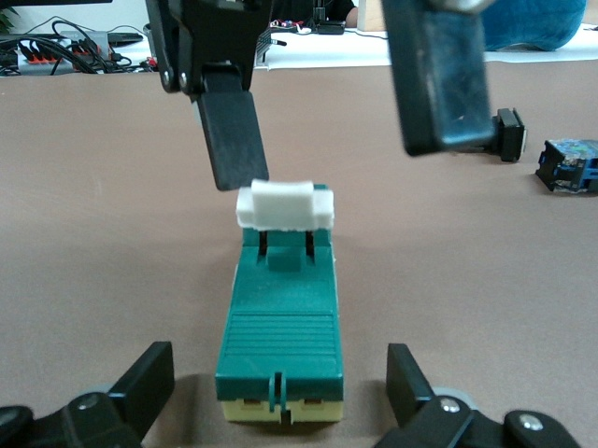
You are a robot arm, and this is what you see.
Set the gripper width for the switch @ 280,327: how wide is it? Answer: 4.2 centimeters
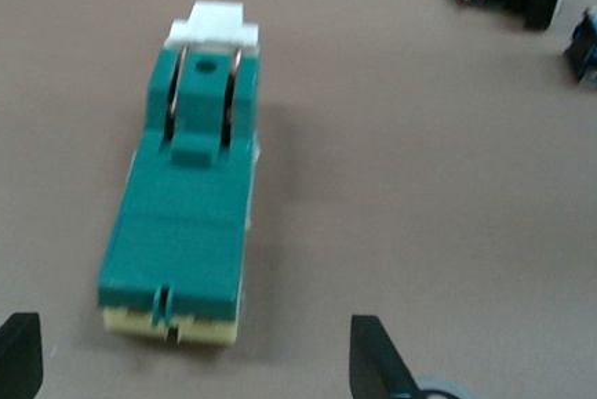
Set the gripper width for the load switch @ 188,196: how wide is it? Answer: 4.4 centimeters
